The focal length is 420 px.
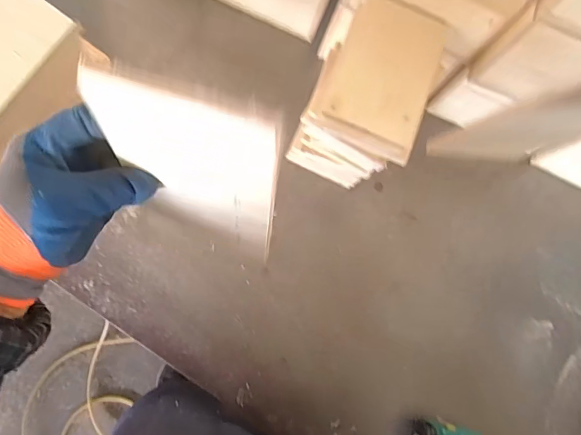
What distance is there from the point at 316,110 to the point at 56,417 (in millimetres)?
1225

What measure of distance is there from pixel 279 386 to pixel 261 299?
13.2cm

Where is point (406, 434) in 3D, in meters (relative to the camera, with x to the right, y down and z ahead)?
(0.174, 0.330, 0.637)

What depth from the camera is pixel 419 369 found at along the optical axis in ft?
2.218

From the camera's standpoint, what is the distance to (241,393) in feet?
1.991

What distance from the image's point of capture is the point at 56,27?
34.1 cm

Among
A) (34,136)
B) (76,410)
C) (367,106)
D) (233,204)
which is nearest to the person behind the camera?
(34,136)

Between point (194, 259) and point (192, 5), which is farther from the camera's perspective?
point (192, 5)

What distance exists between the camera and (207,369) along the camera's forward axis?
0.604 m

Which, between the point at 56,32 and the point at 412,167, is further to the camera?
the point at 412,167

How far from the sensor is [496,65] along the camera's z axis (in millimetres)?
609

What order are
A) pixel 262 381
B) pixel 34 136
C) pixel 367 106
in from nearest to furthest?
pixel 34 136 < pixel 367 106 < pixel 262 381

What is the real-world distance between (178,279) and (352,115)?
333 millimetres

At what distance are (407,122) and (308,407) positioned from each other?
423 millimetres

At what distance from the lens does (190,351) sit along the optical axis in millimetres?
606

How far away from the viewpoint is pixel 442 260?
0.703m

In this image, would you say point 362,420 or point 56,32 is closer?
point 56,32

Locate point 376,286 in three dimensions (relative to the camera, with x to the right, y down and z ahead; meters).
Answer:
(0.134, 0.111, 0.682)

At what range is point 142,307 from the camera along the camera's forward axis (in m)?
0.604

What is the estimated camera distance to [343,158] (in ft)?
2.129

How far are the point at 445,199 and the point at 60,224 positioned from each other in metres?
0.617

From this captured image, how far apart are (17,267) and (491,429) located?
2.314ft

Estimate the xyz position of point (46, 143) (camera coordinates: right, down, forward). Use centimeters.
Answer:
(-16.4, -4.9, 27.6)
